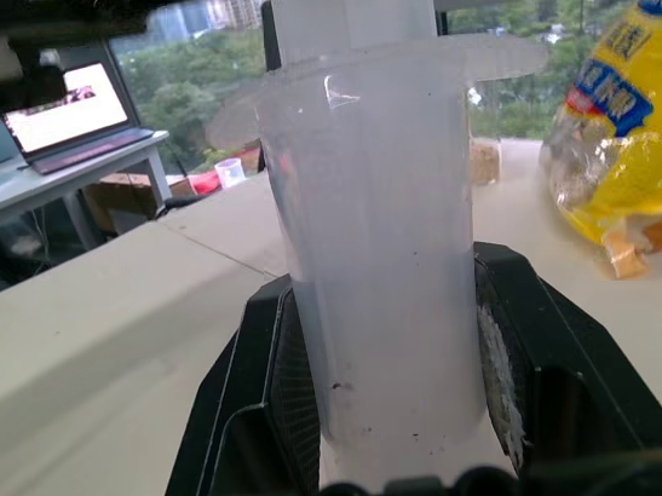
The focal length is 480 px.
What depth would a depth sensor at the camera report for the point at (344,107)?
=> 0.070 metres
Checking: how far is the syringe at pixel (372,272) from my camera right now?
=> 0.075 metres
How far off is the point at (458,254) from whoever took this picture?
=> 0.078 metres
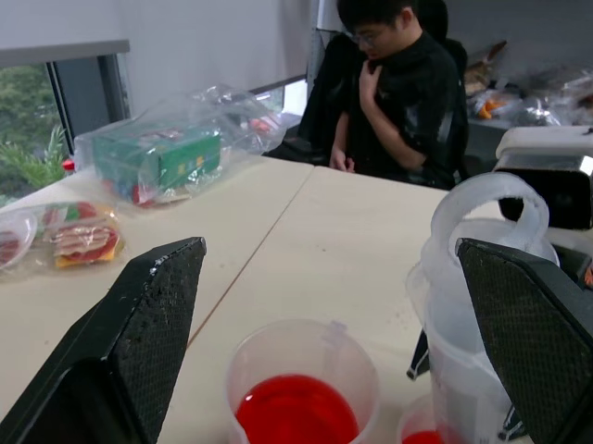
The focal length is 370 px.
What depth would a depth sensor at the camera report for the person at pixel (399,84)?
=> 1.037 metres
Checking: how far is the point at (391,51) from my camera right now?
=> 1.029 metres
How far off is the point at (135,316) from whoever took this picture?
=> 0.064 metres
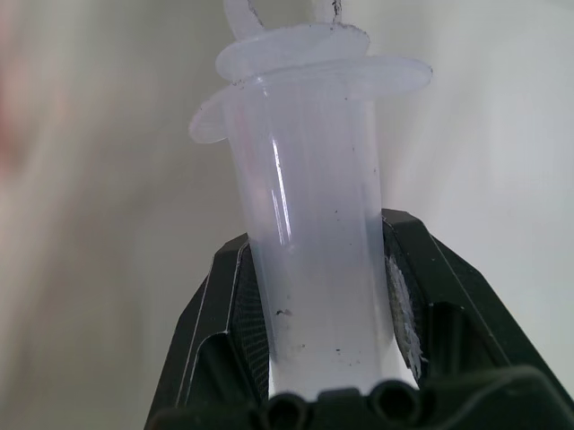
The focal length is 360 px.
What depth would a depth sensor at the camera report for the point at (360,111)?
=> 0.073 metres
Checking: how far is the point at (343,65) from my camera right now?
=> 0.069 metres
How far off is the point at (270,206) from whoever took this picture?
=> 0.076 metres
